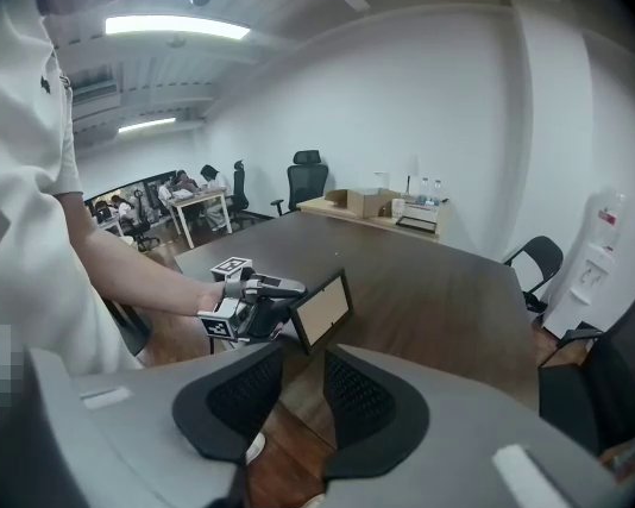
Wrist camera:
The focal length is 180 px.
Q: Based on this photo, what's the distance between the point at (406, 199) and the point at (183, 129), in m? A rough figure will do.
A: around 4.55 metres
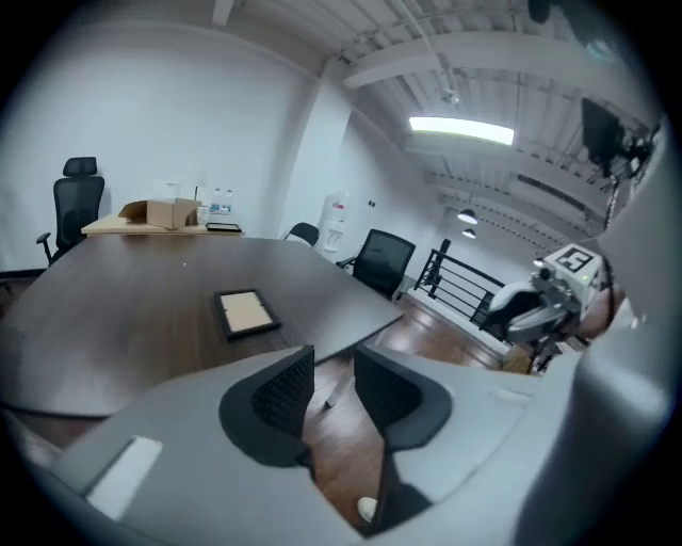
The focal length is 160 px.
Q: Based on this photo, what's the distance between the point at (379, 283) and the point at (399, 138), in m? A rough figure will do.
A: around 2.61 metres
